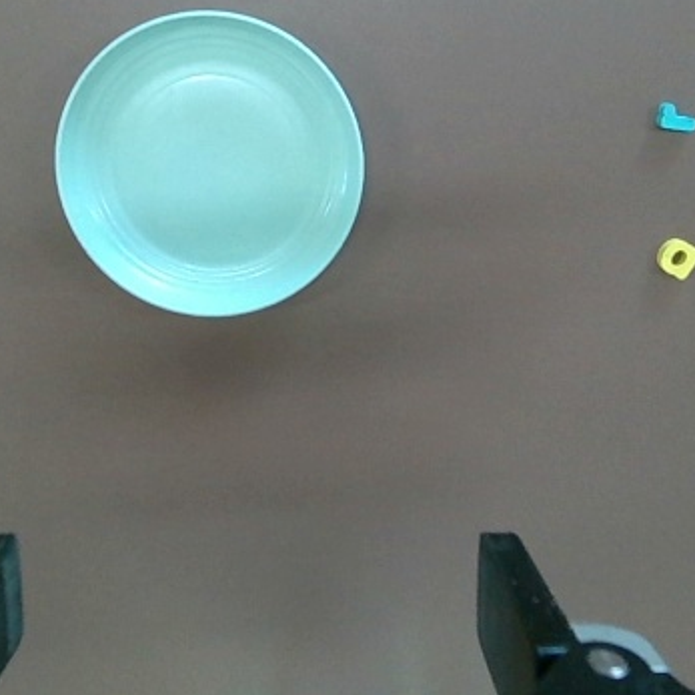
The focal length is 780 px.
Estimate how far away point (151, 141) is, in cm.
51.6
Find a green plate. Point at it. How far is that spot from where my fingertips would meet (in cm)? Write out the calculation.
Where the fingertips would meet: pixel (251, 550), depth: about 16.4 cm
Green plate: pixel (211, 159), depth: about 52.0 cm
Forward = object depth - fingertip depth = 52.0 - 16.4 = 35.6 cm
Right of the fingertips: about -4.9 cm
Down from the fingertips: about -12.8 cm
Straight-line distance = sqrt(forward^2 + right^2 + down^2) = sqrt(35.6^2 + (-4.9)^2 + (-12.8)^2) = 38.1 cm
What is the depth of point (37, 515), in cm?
58.8
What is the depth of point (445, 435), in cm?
57.7
